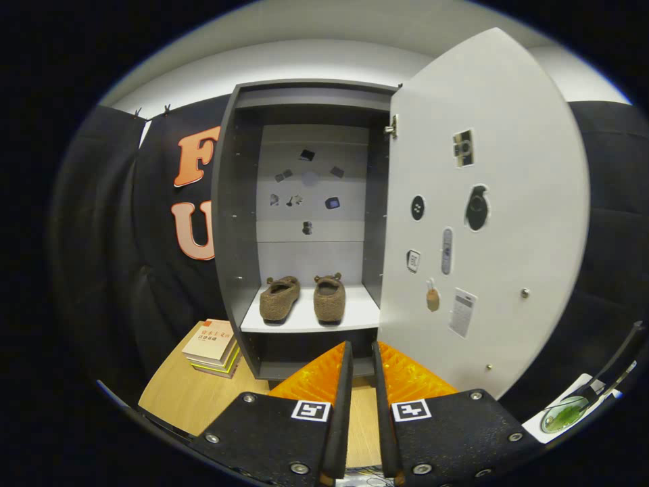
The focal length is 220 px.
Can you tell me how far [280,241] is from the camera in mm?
687

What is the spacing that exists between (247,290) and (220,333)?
0.306 meters

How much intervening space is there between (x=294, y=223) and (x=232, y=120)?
1.315 ft

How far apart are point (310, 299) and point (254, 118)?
0.601 meters

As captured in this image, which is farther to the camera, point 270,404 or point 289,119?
point 289,119

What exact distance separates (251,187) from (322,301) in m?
0.402

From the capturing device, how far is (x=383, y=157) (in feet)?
1.671

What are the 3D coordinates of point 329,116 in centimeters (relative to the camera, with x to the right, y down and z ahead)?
(-0.3, -40.8, 52.4)

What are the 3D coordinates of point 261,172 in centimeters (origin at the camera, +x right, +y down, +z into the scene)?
(-20.2, -25.4, 64.5)

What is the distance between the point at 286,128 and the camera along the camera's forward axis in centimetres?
62.4

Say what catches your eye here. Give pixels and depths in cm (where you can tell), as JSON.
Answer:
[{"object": "white shelf", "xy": [355, 312], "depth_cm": 51.1}, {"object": "door", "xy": [518, 170]}, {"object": "light wood table", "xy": [186, 396]}, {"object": "cabinet", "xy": [235, 203], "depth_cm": 47.7}]

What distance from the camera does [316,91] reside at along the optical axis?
1.276 ft

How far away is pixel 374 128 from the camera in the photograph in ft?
1.880

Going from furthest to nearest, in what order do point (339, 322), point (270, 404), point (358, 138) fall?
point (358, 138)
point (339, 322)
point (270, 404)

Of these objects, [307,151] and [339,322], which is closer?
[339,322]

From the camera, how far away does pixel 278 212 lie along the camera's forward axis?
67.2cm

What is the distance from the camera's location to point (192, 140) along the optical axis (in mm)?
732

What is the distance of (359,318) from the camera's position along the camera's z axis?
1.579ft
